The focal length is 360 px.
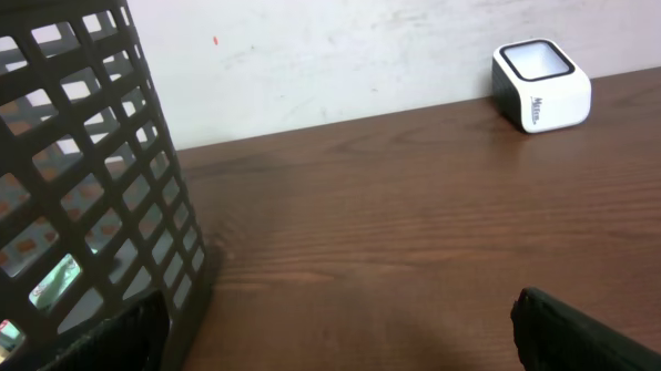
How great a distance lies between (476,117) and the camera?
1.730ft

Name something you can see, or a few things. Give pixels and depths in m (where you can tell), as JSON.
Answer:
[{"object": "scanner", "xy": [541, 86], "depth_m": 0.433}, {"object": "basket wall", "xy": [79, 193]}]

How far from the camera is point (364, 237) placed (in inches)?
14.13

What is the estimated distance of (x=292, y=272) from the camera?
33.9 centimetres

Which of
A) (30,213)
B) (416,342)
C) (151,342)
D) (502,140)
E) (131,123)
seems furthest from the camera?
(502,140)

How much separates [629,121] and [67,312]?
0.58 meters

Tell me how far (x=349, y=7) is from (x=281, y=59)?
0.425 feet

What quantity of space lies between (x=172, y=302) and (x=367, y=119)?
429 millimetres

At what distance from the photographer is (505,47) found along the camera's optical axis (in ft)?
1.61

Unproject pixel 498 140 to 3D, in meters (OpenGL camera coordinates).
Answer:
(0.218, 0.059, -0.461)

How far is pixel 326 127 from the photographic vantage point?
60.2 centimetres

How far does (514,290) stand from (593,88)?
43.2cm

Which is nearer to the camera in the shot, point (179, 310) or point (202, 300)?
point (179, 310)

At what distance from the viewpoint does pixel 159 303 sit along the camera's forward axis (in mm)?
95

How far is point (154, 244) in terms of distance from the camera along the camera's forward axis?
241mm

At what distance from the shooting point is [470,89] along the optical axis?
57.6 centimetres

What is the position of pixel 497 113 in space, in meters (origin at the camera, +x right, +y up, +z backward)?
(0.246, 0.106, -0.524)

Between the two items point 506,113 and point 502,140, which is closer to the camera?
point 502,140
